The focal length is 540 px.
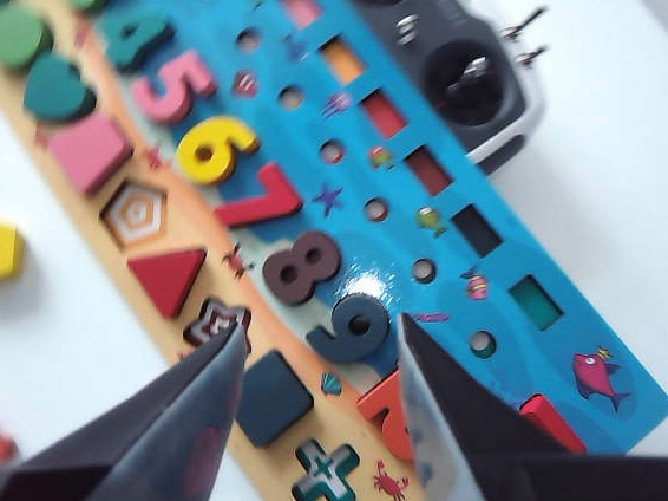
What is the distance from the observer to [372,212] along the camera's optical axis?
0.278m

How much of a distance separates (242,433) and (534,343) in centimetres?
14.9

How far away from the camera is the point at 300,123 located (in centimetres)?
28.1

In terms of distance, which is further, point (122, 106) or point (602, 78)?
point (602, 78)

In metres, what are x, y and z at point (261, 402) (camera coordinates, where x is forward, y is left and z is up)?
(0.255, 0.034, -0.071)

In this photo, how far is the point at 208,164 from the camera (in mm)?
275

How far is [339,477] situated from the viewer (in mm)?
264

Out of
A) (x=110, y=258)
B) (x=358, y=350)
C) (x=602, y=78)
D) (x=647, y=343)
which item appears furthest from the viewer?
(x=602, y=78)

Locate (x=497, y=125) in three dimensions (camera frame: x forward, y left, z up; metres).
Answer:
(0.278, -0.086, 0.065)

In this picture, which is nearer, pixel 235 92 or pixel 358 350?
pixel 358 350

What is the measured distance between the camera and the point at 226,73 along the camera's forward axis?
287 mm

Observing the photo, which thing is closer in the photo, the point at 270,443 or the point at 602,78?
the point at 270,443

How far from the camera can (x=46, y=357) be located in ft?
0.899

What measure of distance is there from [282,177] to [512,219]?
0.119 m

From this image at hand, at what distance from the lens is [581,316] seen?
261 mm

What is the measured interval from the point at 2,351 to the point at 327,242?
0.551 ft

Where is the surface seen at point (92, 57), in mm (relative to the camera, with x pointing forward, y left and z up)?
(295, 131, 105)

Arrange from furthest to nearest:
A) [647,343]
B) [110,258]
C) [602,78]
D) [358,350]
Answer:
1. [602,78]
2. [647,343]
3. [110,258]
4. [358,350]

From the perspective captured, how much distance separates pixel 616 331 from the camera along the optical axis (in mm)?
309

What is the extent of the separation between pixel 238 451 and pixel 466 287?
0.138 metres

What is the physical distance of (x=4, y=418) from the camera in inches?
10.37

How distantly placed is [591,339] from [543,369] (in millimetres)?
27
